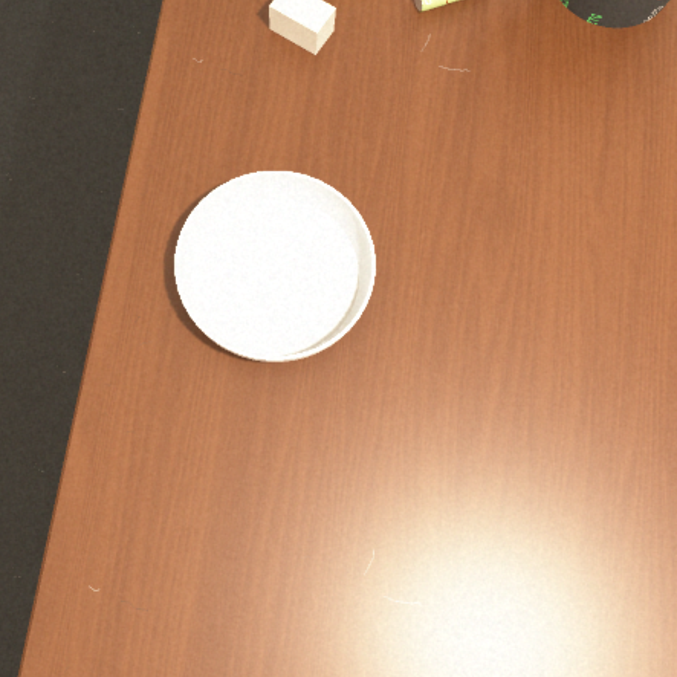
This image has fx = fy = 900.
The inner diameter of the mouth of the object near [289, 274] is 4.2 in.
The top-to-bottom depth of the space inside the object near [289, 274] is 0.8 in.
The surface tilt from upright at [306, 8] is 90 deg.
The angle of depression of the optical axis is 74 deg.
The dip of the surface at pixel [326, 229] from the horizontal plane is 0 deg.
